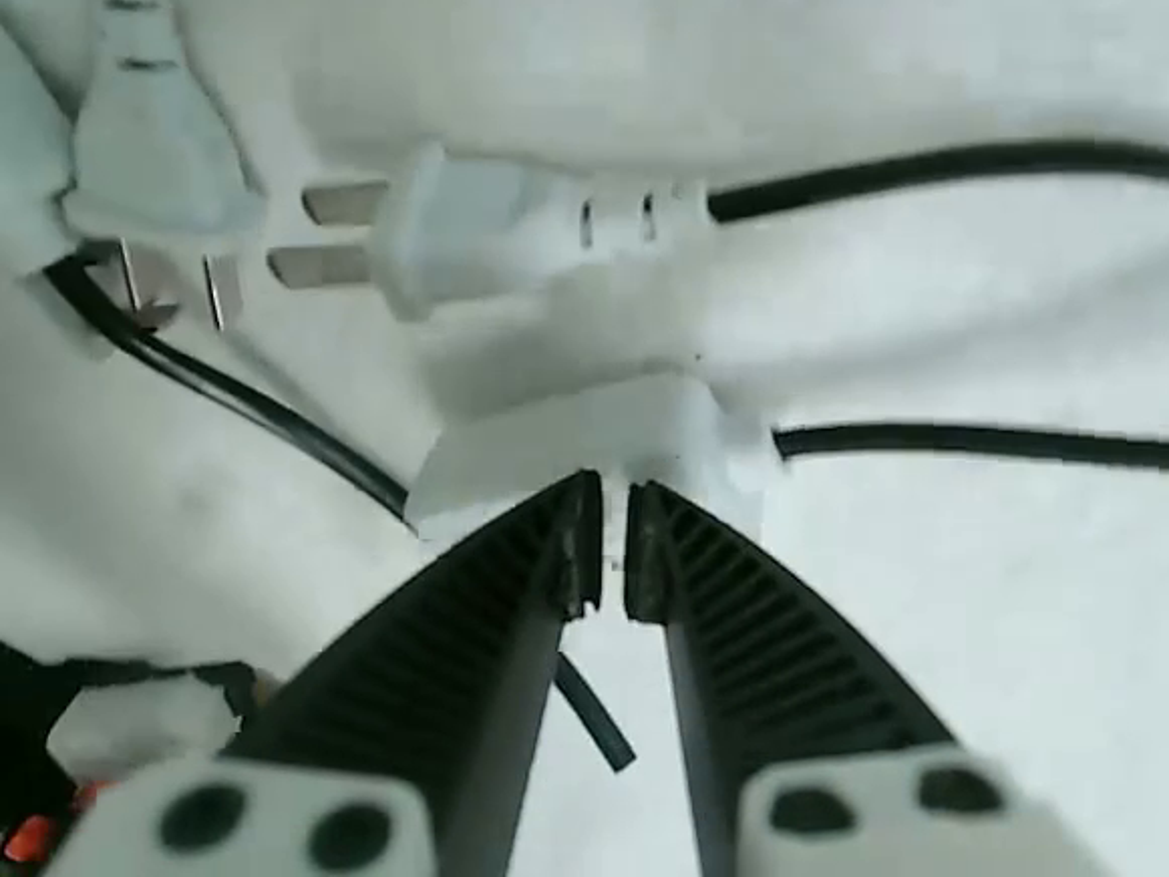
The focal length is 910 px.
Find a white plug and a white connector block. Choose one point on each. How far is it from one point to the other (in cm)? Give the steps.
White plug: pixel (157, 163), depth ≈ 12.1 cm
White connector block: pixel (654, 425), depth ≈ 13.1 cm
Gap across the image ≈ 7.5 cm
Depth gap = 13.1 - 12.1 = 1.0 cm
Total distance = √(gap across the image² + depth gap²) = √(7.5² + 1.0²) = 7.6 cm
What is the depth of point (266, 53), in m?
0.118
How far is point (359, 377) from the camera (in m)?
0.151
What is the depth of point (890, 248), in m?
0.118
